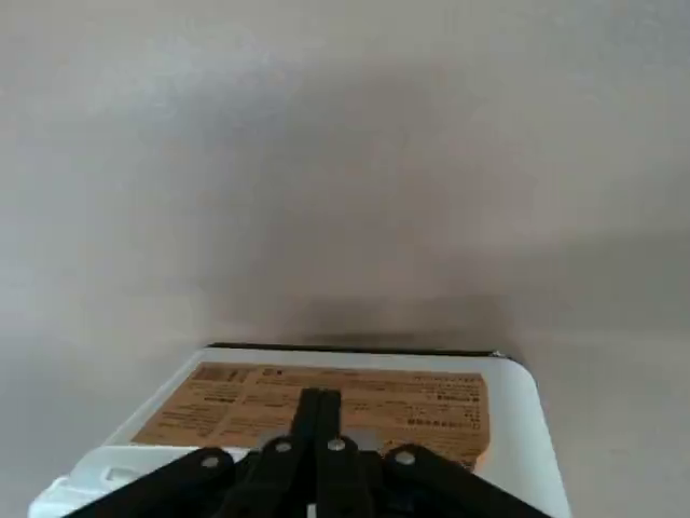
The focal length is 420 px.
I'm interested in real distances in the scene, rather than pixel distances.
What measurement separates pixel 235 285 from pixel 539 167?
16.4 centimetres

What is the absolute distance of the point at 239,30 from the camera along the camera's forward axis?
0.573ft

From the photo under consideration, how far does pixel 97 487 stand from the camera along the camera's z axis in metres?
0.16

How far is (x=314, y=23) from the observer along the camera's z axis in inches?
6.55

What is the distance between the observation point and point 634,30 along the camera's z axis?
143 millimetres

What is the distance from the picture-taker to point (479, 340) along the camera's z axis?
21.3 centimetres

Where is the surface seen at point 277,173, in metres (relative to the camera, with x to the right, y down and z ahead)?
(-0.033, -0.042, 0.200)

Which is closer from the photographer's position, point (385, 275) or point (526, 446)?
point (526, 446)

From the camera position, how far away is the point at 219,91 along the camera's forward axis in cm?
18.9

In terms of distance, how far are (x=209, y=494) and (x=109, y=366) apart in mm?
241

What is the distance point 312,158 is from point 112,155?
0.11 meters

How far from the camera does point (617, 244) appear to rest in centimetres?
17.6

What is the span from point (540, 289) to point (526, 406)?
53 mm

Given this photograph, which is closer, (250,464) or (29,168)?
(250,464)

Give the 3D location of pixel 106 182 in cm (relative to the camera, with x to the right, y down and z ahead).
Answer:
(-13.1, -4.2, 22.6)

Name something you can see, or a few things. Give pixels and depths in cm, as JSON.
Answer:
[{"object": "lid", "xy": [421, 401], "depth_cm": 18.1}]

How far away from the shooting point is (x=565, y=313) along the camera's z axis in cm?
19.5

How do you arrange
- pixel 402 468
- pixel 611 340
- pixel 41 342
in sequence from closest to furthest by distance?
pixel 402 468 → pixel 611 340 → pixel 41 342
